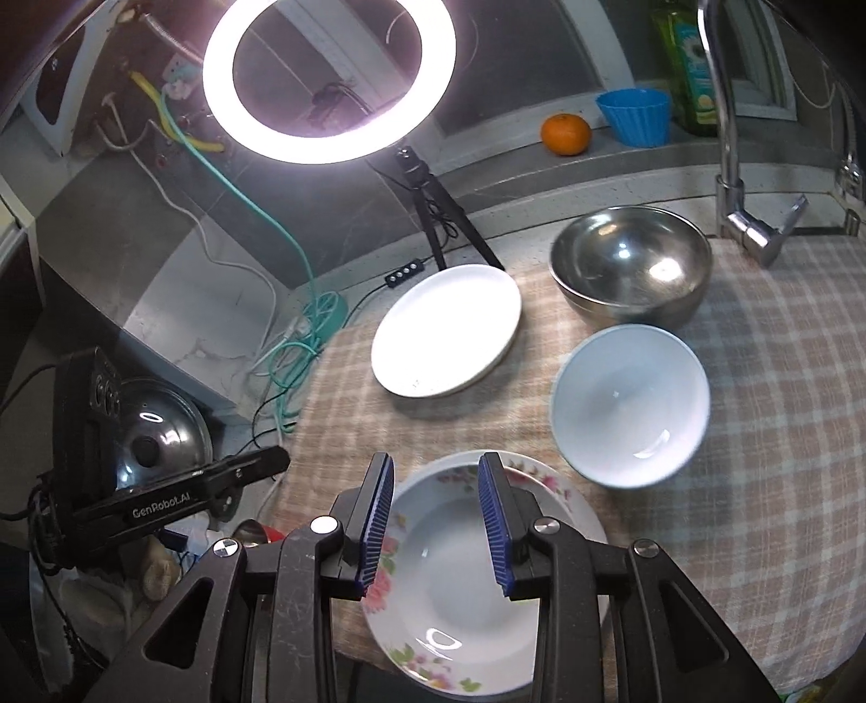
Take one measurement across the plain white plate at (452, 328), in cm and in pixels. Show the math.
Real size ≈ 17.9 cm
Edges: (376, 379), (516, 286)
Size in the image = sqrt((516 - 376)^2 + (379 - 286)^2) = 168 px
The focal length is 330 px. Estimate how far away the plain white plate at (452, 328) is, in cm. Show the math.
Depth = focal length * real size / size in the image = 330 * 17.9 / 168 = 35.2 cm
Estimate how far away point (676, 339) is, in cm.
17.5
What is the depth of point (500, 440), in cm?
28.3
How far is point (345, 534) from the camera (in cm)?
7.5
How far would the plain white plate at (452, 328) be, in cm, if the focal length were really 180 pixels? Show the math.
Depth = focal length * real size / size in the image = 180 * 17.9 / 168 = 19.2 cm
